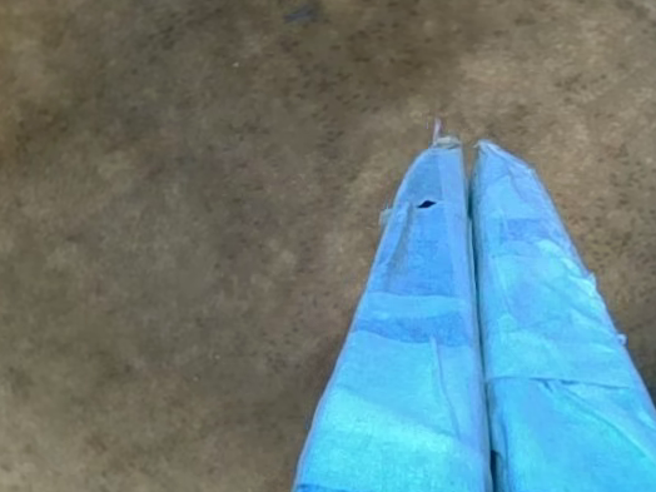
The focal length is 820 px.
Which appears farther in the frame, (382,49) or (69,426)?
(69,426)

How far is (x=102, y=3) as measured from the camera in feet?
1.59

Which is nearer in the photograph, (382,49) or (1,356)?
(382,49)

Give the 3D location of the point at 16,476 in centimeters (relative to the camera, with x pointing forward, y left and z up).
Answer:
(57.8, 20.9, -15.5)

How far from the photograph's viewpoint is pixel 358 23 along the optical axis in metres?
0.48

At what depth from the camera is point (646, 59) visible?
0.47m

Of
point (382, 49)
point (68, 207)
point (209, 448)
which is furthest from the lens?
point (209, 448)

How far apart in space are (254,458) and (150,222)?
0.17 meters

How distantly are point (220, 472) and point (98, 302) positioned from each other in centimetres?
14.1

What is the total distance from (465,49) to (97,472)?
37.0 cm

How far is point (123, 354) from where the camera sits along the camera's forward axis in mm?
546

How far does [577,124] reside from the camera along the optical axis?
1.585 feet

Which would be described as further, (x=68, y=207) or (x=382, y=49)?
(x=68, y=207)

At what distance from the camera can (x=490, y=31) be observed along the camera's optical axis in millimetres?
472

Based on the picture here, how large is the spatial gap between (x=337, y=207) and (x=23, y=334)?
0.725 ft

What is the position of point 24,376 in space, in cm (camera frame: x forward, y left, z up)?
(55.5, 19.7, -8.4)

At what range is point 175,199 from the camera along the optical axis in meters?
0.51

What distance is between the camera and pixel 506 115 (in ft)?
1.59

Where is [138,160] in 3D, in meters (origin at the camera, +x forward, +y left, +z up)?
(0.509, 0.115, 0.053)

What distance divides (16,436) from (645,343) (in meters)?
0.42

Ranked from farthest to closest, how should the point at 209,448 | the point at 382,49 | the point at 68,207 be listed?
the point at 209,448 > the point at 68,207 > the point at 382,49

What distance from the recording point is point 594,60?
47.2 cm

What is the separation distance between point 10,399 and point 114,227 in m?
0.14
